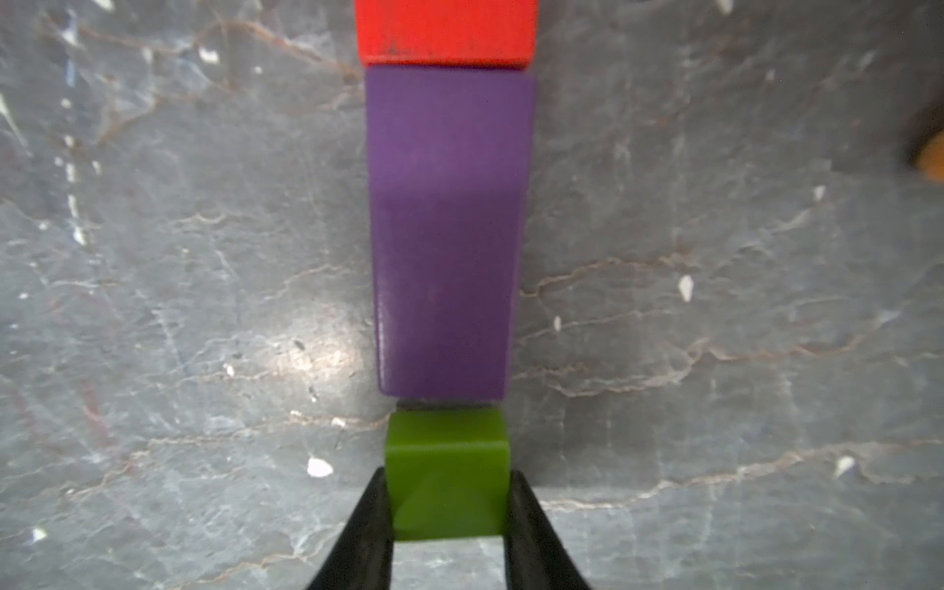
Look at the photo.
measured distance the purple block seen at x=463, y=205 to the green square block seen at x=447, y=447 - 2 inches
